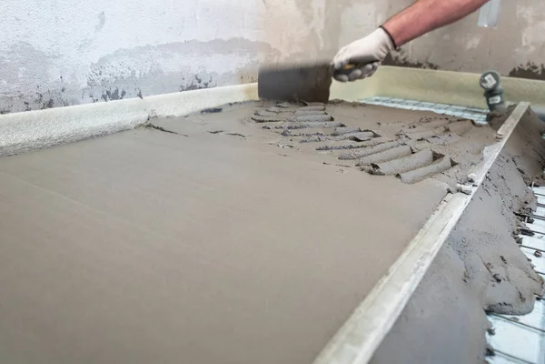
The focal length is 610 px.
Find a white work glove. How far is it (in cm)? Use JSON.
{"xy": [362, 56], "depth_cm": 129.2}
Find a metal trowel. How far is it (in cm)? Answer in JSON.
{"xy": [297, 82], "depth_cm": 141.7}
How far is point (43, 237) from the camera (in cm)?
78.7
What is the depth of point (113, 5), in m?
1.106
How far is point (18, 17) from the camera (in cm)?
99.0
